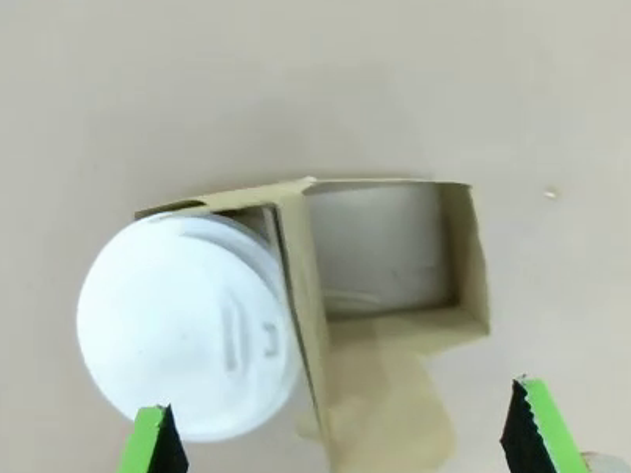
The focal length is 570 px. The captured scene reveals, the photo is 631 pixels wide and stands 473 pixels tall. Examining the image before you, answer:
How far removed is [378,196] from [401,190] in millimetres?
16

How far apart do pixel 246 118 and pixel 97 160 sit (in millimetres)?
109

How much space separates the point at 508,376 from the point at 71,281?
0.320 m

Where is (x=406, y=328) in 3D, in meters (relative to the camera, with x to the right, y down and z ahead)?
(0.058, 0.058, 0.356)

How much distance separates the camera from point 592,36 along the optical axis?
36.9 centimetres

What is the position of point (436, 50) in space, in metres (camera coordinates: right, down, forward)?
(0.083, -0.128, 0.371)

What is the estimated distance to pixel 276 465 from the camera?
384 millimetres

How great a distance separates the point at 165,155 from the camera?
1.235 ft

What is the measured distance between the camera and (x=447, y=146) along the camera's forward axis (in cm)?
37.4

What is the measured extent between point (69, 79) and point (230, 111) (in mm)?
124

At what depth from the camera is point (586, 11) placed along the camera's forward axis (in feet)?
1.208

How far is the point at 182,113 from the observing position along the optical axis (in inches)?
14.77

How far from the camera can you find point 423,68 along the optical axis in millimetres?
372

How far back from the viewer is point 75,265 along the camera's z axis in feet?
1.248

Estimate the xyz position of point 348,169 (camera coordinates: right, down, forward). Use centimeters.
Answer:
(2.2, -4.4, 37.5)

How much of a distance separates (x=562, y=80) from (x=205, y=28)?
25.4cm

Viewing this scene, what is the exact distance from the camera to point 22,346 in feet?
1.259

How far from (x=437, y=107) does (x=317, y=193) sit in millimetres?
101
